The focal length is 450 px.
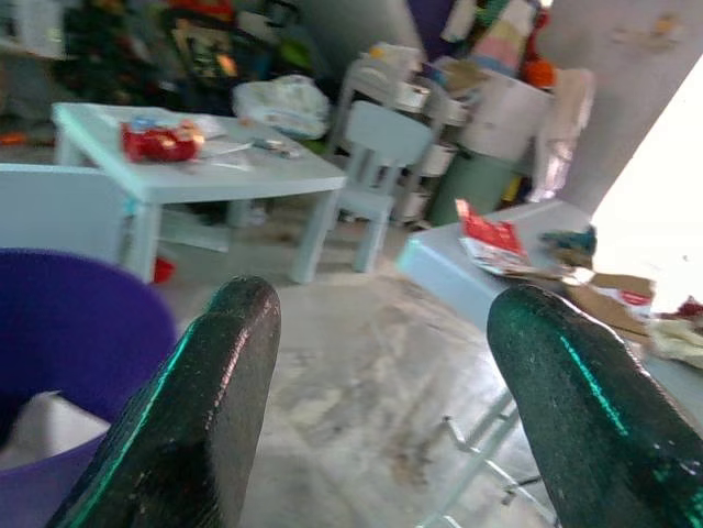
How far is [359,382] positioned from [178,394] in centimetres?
133.9

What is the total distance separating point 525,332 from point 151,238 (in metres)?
1.107

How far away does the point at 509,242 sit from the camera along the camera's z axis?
588 mm

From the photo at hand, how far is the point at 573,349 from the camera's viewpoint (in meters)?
0.072

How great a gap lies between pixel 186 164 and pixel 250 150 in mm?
300

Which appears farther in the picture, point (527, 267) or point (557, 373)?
point (527, 267)

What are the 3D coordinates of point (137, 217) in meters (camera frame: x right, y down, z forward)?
(-0.499, -0.094, 1.033)

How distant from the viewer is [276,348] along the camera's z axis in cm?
10.4

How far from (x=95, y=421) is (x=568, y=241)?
2.305ft

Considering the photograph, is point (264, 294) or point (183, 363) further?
point (264, 294)

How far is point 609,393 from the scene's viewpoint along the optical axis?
0.063 m

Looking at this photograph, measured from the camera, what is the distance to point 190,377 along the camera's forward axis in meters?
0.063

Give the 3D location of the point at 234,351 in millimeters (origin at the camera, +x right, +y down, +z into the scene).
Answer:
(-18, 15, 69)

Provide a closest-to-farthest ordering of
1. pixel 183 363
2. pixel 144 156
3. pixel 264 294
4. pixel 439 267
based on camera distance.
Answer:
pixel 183 363
pixel 264 294
pixel 439 267
pixel 144 156

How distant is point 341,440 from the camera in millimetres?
1154

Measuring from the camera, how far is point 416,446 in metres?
1.226

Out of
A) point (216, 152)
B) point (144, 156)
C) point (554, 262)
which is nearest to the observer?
point (554, 262)

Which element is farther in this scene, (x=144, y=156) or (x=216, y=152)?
(x=216, y=152)

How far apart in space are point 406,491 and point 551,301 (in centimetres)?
116.2

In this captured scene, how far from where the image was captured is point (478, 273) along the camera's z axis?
0.486 metres

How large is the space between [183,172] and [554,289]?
3.008ft

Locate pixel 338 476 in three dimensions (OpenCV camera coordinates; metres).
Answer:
(-0.035, 0.525, 1.064)

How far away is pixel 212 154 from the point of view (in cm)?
126.3
